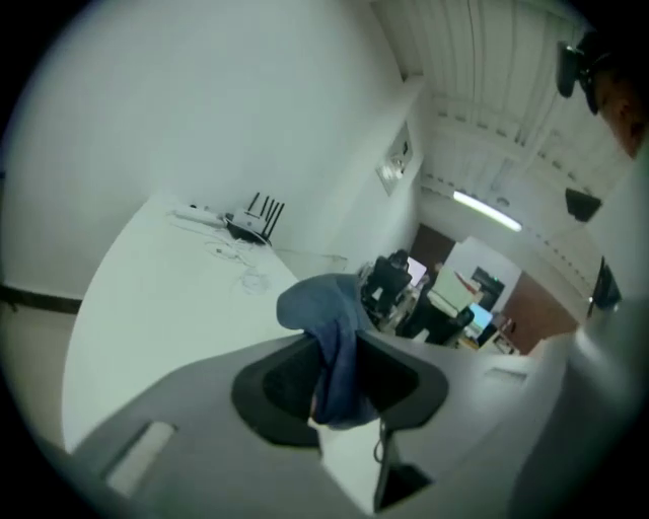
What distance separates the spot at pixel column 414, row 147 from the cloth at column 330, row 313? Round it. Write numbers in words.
One hundred eighty-seven centimetres.
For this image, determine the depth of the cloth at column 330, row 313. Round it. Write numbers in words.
Eleven centimetres.
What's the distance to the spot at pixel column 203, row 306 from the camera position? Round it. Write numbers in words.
Twenty-five centimetres.
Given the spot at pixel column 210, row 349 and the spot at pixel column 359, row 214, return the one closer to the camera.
The spot at pixel column 210, row 349.
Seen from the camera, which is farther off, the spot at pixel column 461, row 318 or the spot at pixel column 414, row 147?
The spot at pixel column 414, row 147.
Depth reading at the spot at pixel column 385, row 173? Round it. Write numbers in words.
One hundred eighteen centimetres.
